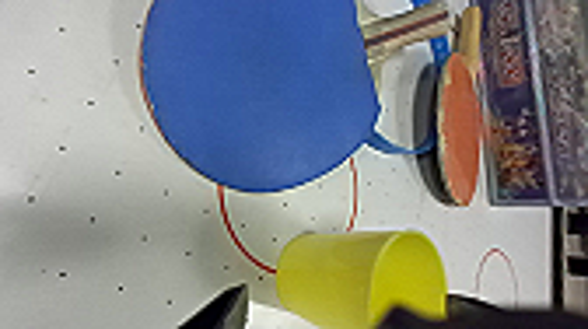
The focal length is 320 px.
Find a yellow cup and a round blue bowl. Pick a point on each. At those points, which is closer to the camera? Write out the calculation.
Yellow cup: pixel (362, 278), depth ≈ 15.3 cm
Round blue bowl: pixel (253, 89), depth ≈ 19.5 cm
Compare the depths: 15.3 < 19.5
Answer: yellow cup
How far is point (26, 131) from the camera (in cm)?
14.4
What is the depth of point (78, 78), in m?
0.158
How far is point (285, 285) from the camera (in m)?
0.202
